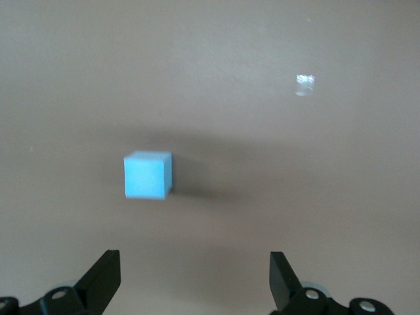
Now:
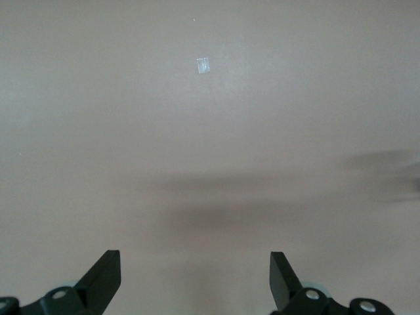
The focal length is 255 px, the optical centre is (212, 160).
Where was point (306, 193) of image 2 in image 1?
[382, 268]
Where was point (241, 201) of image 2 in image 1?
[302, 261]
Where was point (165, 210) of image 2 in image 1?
[205, 255]
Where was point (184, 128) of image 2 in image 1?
[256, 164]
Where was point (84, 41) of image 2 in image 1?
[148, 18]
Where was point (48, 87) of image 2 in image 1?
[83, 71]
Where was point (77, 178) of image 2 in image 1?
[99, 196]
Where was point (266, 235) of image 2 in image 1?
hidden
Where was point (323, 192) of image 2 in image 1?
[402, 270]
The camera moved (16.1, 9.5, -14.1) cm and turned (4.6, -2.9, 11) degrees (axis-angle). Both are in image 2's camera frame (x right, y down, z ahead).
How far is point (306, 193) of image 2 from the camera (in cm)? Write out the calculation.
Match in image 1: (382, 268)
Lens distortion: small
With the camera's turn undone = (382, 268) rotated by (-4.6, 2.9, -11) degrees = (429, 259)
Disparity in x = 429 − 306 = 123 px
Pixels from centre = 429 − 212 = 217 px
Depth = (focal length × move right − pixels from centre × move ahead) / disparity = (255 × 16.1 − 217 × (-14.1)) / 123 = (4105.5 − (-3059.7)) / 123 = 7165.2 / 123 = 58.3 cm
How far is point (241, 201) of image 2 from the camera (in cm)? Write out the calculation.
Match in image 1: (302, 261)
Lens distortion: small
With the camera's turn undone = (302, 261) rotated by (-4.6, 2.9, -11) degrees = (341, 266)
Disparity in x = 341 − 241 = 100 px
Pixels from centre = 341 − 212 = 129 px
Depth = (focal length × move right − pixels from centre × move ahead) / disparity = (255 × 16.1 − 129 × (-14.1)) / 100 = (4105.5 − (-1818.9)) / 100 = 5924.4 / 100 = 59.2 cm
